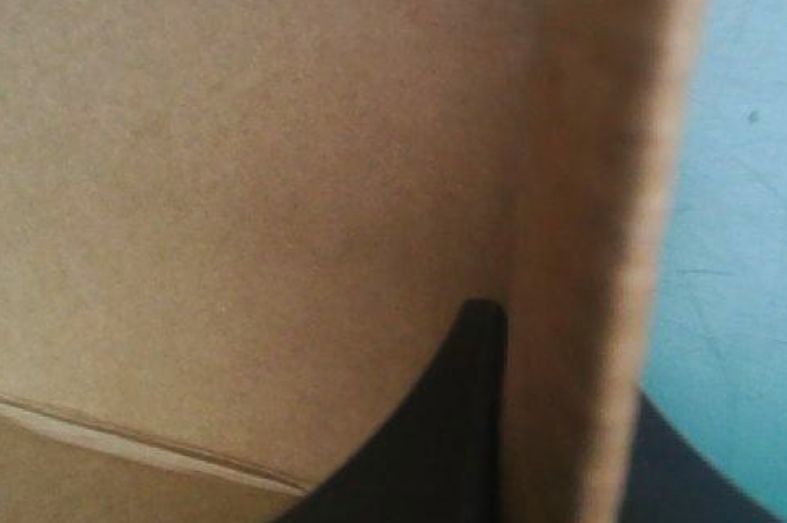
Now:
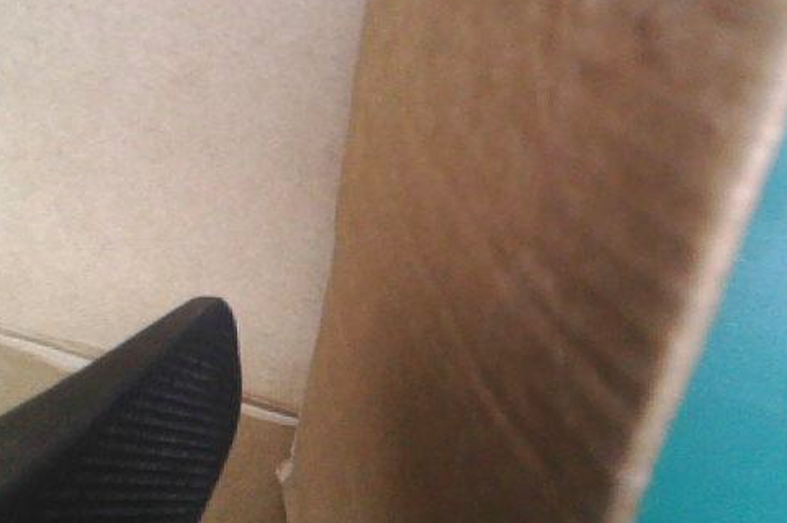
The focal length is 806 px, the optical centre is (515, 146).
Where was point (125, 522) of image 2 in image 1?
on the gripper
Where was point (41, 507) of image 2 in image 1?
on the gripper
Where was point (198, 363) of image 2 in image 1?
on the gripper
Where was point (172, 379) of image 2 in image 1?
on the gripper
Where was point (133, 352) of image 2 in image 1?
on the gripper
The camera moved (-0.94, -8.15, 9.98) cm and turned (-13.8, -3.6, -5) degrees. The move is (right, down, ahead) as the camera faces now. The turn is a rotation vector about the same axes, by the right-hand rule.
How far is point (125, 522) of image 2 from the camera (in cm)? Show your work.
In image 1: it moves with the camera, so can't triangulate
Depth ~ 9.1 cm
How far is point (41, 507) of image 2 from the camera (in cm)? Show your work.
In image 1: it moves with the camera, so can't triangulate
Depth ~ 7.4 cm
